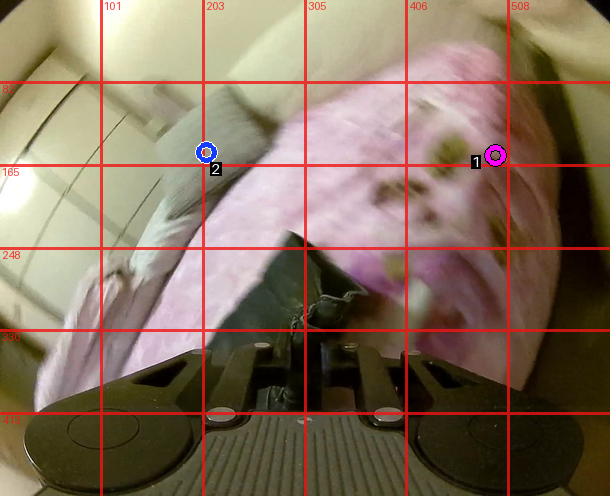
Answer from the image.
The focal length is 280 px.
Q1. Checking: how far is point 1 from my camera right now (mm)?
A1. Point 1 sits about 233 mm away.

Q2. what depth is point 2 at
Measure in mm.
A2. The depth is 814 mm.

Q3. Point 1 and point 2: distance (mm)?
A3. Looks like 801 mm.

